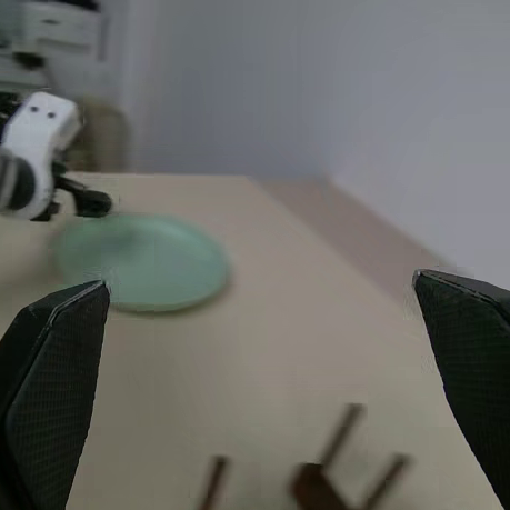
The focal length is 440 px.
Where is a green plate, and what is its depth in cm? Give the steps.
Position in the image: (160, 263)
Edge pixels: (57, 262), (227, 262)
Size in pixels = 227 − 57 = 170 px
True size ≈ 20.3 cm
Distance = focal length × true size / size in pixels = 440 × 20.3 / 170 = 52.5 cm
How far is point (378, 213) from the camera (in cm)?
77.7
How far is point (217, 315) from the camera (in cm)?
46.9
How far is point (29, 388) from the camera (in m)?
0.063
